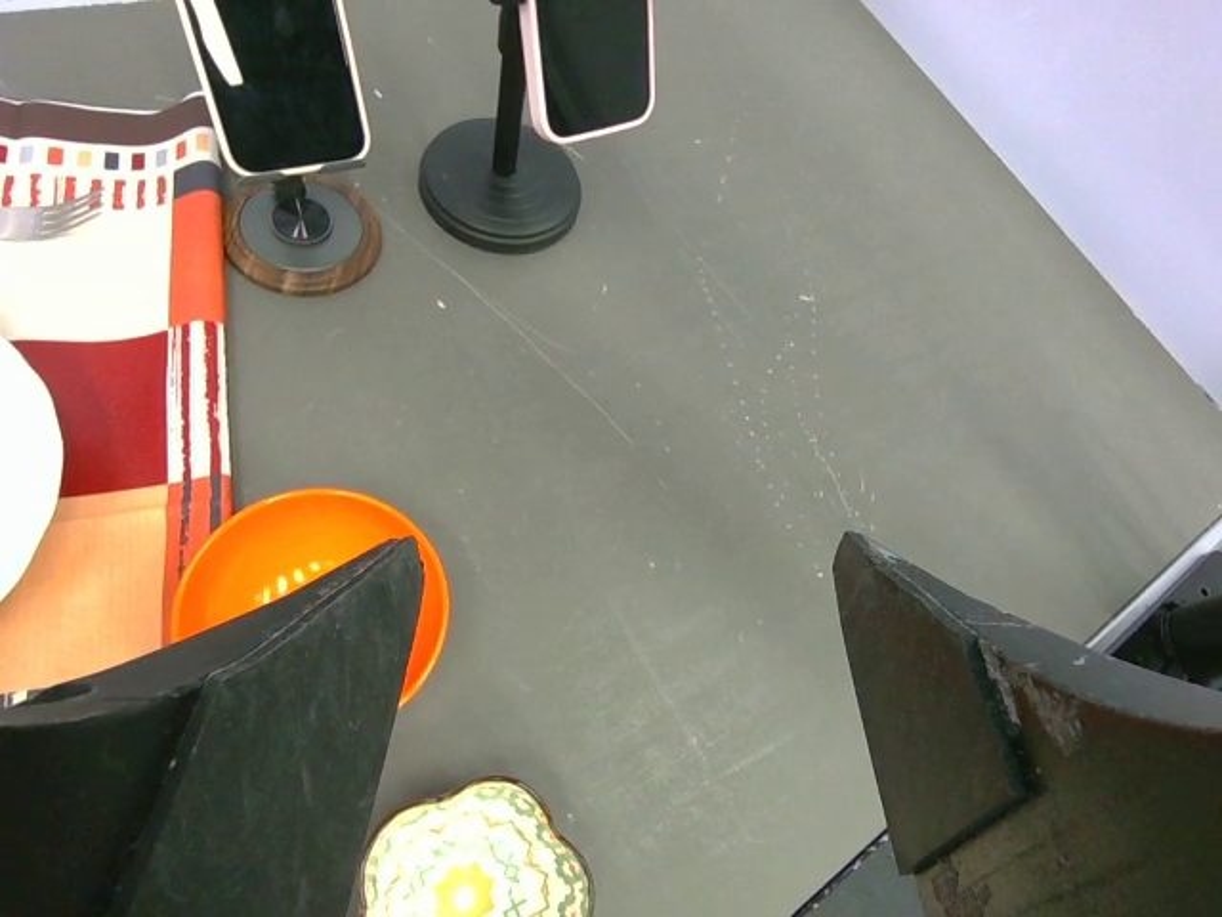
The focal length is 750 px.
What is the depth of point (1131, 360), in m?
0.65
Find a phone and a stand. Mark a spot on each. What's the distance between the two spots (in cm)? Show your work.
Phone: pixel (587, 48), depth ≈ 36.9 cm
Stand: pixel (302, 237), depth ≈ 45.3 cm
Difference across the image ≈ 19.1 cm
Depth difference = 45.3 − 36.9 = 8.4 cm
Distance = √(difference across the image² + depth difference²) = √(19.1² + 8.4²) = 20.9 cm
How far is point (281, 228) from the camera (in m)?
0.45
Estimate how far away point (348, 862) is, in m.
0.11
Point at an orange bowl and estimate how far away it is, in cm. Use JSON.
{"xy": [291, 535], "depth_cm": 35.0}
